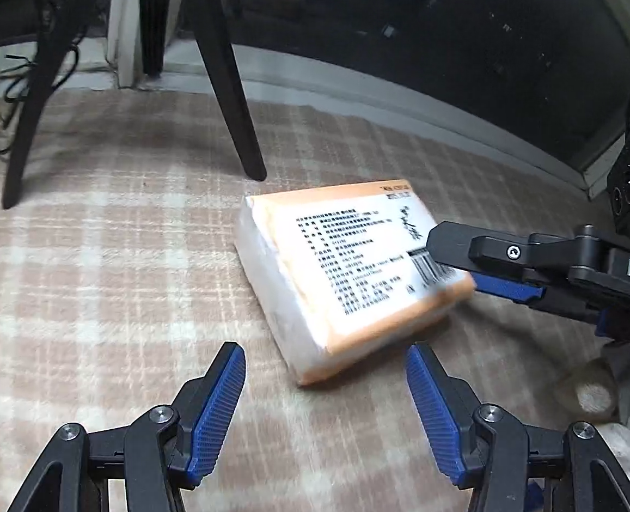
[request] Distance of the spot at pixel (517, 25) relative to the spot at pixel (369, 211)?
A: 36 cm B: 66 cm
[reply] A
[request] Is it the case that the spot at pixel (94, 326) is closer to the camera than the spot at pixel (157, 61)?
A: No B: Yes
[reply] B
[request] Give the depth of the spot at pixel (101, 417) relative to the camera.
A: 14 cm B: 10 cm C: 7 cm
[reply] B
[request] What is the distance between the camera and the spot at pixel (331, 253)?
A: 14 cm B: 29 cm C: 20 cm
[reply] A
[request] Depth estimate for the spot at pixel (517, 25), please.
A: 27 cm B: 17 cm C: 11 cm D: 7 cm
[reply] A
